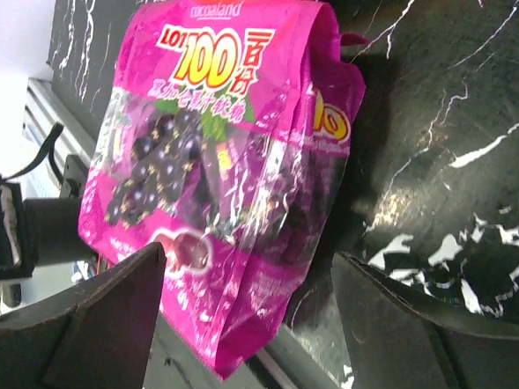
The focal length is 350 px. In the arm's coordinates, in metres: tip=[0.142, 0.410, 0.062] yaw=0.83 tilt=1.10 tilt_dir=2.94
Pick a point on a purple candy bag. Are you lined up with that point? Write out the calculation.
Purple candy bag: at (220, 158)
Going straight down, the gripper lands at: (244, 259)
Error right in the image ≈ -0.011 m
Error up in the image ≈ 0.045 m
Image right, in the arm's axes = (cos(yaw), sin(yaw)) = (cos(0.83), sin(0.83)) = (0.675, 0.738)
Image up, in the arm's axes = (-sin(yaw), cos(yaw)) = (-0.738, 0.675)
Move = error right × image right + error up × image up = -0.011 × (0.675, 0.738) + 0.045 × (-0.738, 0.675) = (-0.041, 0.022) m
New position = tip + move = (0.142, 0.410) + (-0.041, 0.022) = (0.101, 0.432) m
Length of the move = √((-0.041)² + 0.022²) = 0.047 m
Lined up (within 0.02 m)? 0.047 ≥ 0.02, so no
